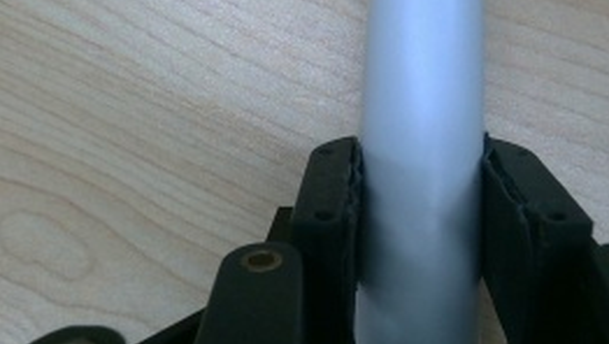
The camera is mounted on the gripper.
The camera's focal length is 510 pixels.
Next, the distance between the toothbrush handle at (421, 87) and the point at (110, 240). I need it in cm. Roughly is fine. Number only.
8
What distance is the point at (177, 80) from the camera at (cm)? Roughly is fine. Number only.
12
How far does the camera sit from the toothbrush handle at (421, 87) (cm)? Roughly is fine. Number only.
8
Depth order question: does the point at (396, 96) come after the point at (110, 240) going away from the camera? True or false?
False.
Depth comparison between the point at (524, 217) and the point at (584, 131): which is farther?
point at (584, 131)
From the camera, how far is the point at (182, 17) (cm)? Roughly is fine. Number only.
12
